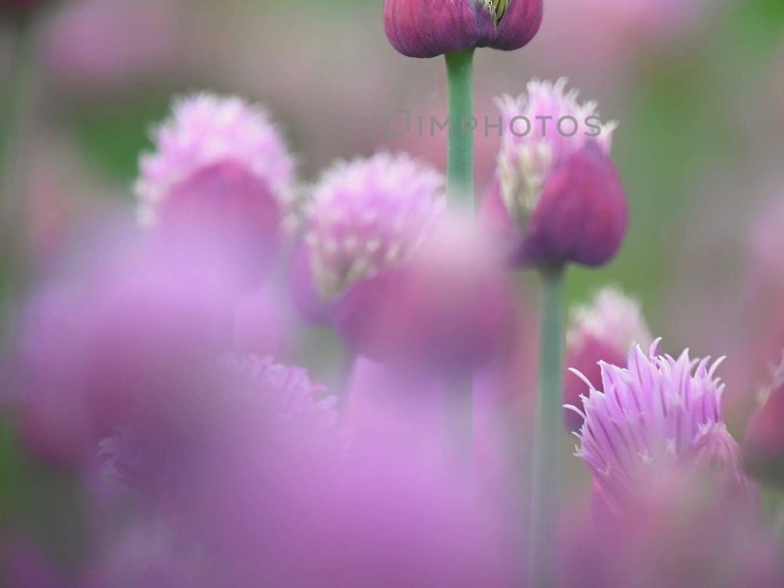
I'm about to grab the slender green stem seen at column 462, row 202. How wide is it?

I'd put it at 0.3 centimetres.

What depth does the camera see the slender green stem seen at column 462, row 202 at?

Roughly 17.2 centimetres from the viewpoint.

